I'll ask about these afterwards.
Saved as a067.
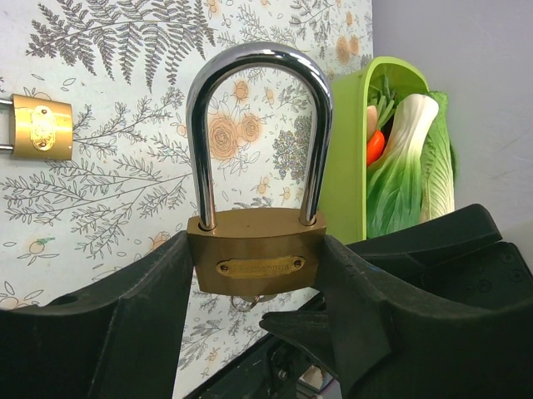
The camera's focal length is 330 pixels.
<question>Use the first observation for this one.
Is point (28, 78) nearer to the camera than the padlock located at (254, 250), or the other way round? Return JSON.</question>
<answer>{"value": "padlock located at (254, 250)"}</answer>
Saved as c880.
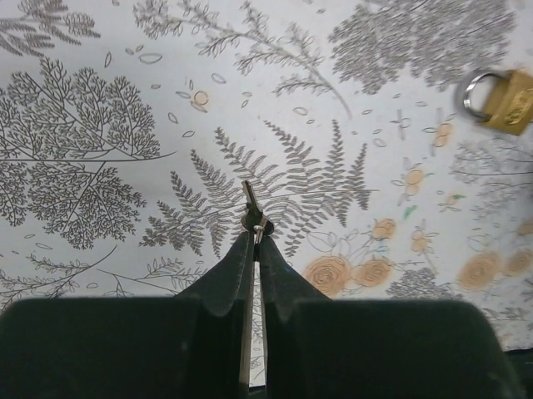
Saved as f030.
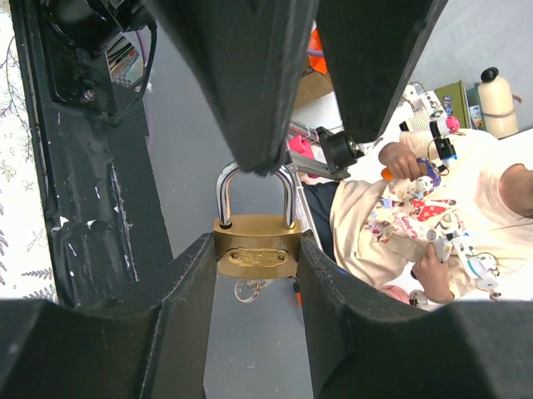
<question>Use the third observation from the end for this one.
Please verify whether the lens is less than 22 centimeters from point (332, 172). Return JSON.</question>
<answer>{"value": false}</answer>
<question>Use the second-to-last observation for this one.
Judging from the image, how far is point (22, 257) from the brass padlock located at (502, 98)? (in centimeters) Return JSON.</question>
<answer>{"value_cm": 31.6}</answer>
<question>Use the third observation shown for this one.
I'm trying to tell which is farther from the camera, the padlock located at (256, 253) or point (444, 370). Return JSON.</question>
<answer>{"value": "padlock located at (256, 253)"}</answer>
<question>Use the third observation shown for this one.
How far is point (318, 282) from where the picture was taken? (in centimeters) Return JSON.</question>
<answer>{"value_cm": 9.1}</answer>
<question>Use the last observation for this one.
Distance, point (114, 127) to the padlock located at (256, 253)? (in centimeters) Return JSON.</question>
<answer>{"value_cm": 30.8}</answer>
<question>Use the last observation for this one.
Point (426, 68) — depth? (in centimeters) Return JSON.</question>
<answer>{"value_cm": 223.4}</answer>
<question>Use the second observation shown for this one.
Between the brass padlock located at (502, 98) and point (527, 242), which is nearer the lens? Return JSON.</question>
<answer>{"value": "brass padlock located at (502, 98)"}</answer>
